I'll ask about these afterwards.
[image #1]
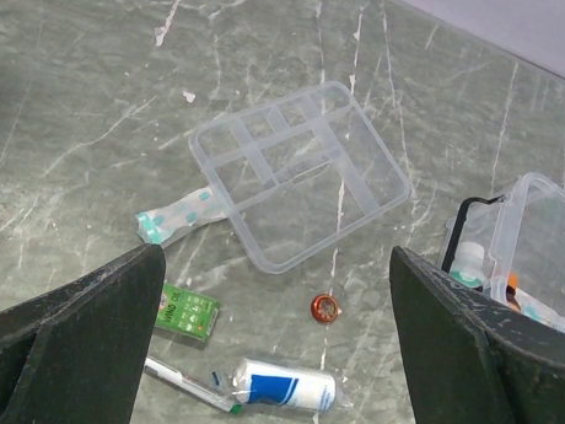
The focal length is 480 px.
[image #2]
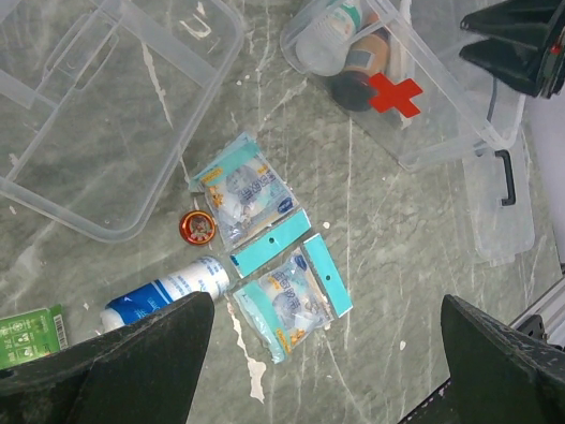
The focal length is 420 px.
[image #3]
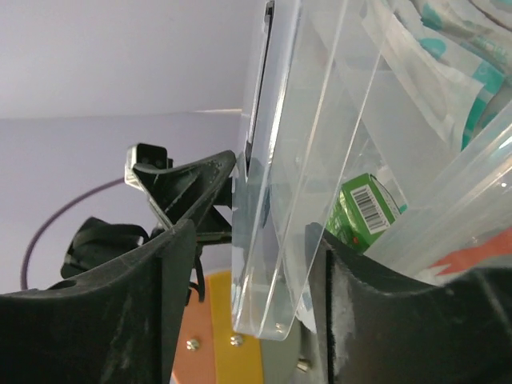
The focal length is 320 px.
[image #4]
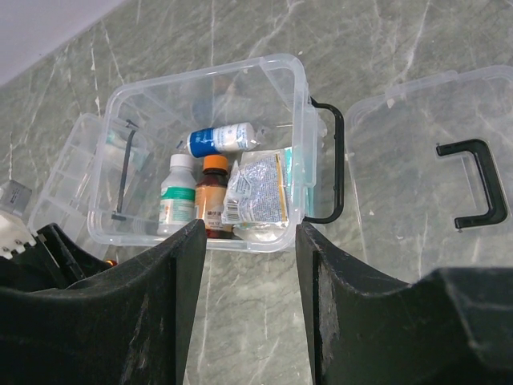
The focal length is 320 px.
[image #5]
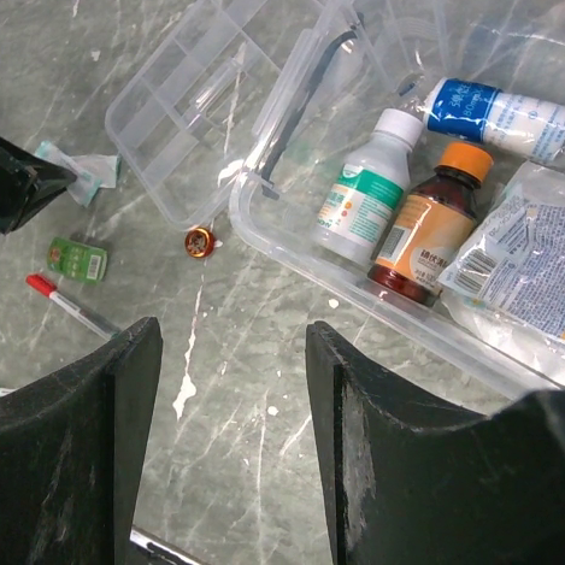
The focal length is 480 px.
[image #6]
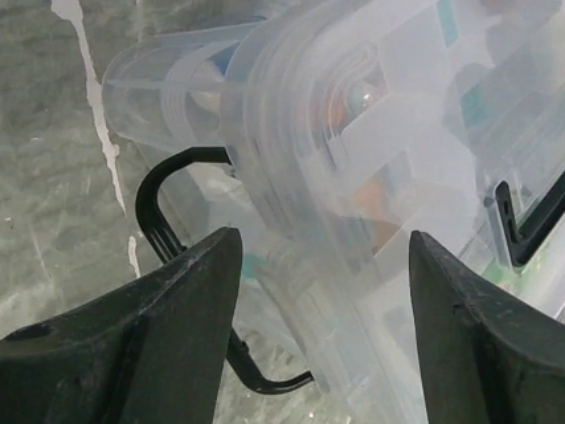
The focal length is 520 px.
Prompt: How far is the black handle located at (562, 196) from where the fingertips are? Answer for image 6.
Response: Around 110 millimetres.

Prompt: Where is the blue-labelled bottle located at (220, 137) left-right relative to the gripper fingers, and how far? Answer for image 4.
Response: 47 millimetres to the left.

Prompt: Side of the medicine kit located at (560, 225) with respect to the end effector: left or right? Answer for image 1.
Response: Right.

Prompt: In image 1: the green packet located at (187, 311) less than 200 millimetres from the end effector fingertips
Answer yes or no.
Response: No.

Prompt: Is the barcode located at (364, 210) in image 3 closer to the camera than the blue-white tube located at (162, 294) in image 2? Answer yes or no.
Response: Yes.

